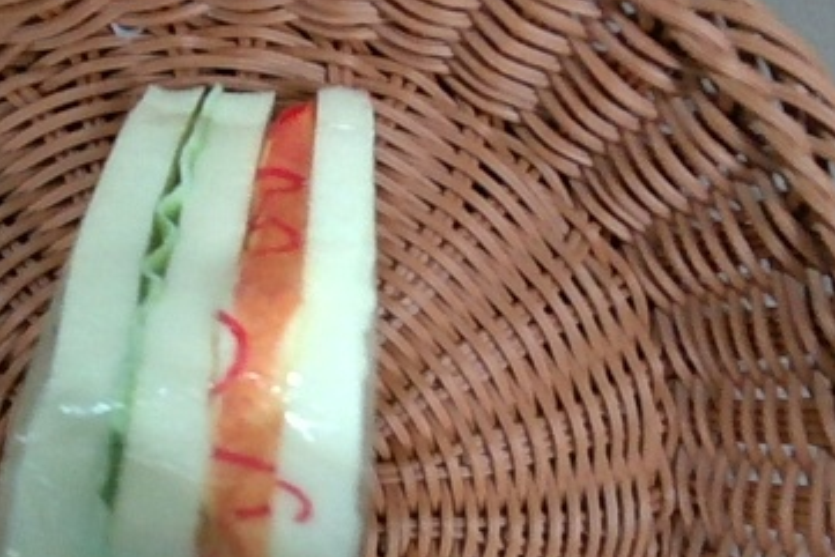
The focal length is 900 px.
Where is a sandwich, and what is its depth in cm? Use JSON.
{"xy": [197, 481], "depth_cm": 12.2}
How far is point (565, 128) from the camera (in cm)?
18.8
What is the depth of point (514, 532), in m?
0.209
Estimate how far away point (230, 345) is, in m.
0.132
